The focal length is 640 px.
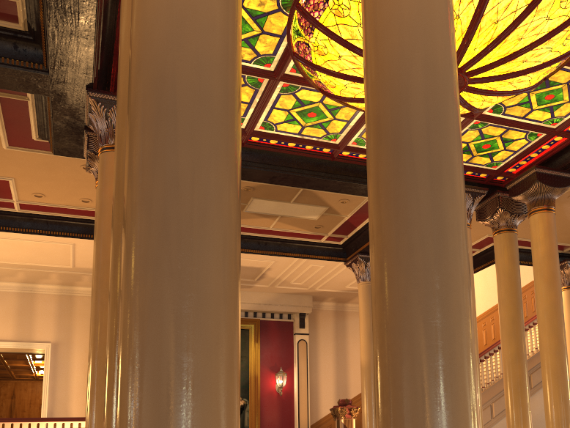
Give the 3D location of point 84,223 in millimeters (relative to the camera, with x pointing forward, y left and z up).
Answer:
(11153, 3329, -205)

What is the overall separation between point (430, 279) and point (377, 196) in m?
0.37

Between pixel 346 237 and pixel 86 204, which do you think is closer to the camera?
pixel 86 204

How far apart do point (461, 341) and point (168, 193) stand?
1.02m

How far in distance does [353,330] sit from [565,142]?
9.65m

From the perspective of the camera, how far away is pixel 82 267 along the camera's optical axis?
13974 mm

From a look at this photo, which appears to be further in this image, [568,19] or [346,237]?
[346,237]

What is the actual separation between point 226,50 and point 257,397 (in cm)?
1417

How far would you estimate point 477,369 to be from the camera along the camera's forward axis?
8.38m

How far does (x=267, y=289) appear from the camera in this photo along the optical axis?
15.9 meters

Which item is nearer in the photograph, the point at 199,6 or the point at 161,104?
the point at 161,104

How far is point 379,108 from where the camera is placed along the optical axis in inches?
92.8

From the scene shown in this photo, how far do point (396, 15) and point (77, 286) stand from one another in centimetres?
1413

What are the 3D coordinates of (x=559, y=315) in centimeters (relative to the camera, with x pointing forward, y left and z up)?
(809, -364, -130)

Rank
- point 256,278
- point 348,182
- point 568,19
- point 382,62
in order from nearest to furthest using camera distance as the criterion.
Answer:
1. point 382,62
2. point 568,19
3. point 348,182
4. point 256,278

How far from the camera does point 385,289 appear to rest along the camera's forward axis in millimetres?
2113

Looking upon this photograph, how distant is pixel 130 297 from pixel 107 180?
17.4 ft

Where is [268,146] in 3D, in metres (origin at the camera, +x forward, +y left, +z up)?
(8.74, 0.22, 0.85)

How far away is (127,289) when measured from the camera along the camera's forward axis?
185 cm

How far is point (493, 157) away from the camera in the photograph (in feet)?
29.7

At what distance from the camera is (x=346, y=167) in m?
9.11

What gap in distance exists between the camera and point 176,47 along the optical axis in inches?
81.0

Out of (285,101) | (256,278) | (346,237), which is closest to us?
(285,101)
